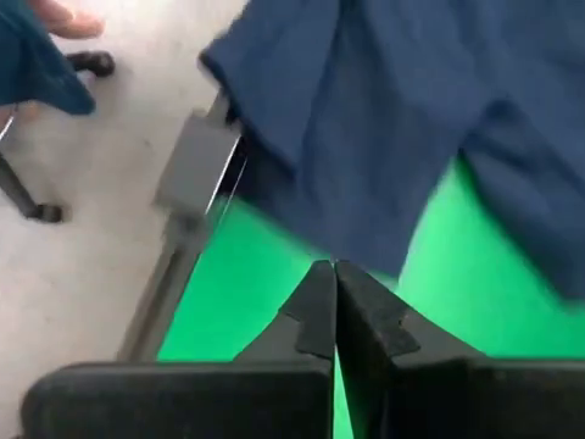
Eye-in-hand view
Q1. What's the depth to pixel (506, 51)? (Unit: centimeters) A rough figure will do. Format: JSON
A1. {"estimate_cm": 25}

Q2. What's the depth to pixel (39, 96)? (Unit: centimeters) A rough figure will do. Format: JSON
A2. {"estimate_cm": 56}

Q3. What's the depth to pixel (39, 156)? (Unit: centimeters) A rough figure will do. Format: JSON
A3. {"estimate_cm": 100}

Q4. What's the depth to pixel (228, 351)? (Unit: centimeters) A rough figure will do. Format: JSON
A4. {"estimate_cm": 23}

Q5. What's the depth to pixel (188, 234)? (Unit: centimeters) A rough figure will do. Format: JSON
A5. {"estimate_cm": 22}

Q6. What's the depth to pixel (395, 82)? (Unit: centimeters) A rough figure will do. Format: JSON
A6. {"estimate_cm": 23}

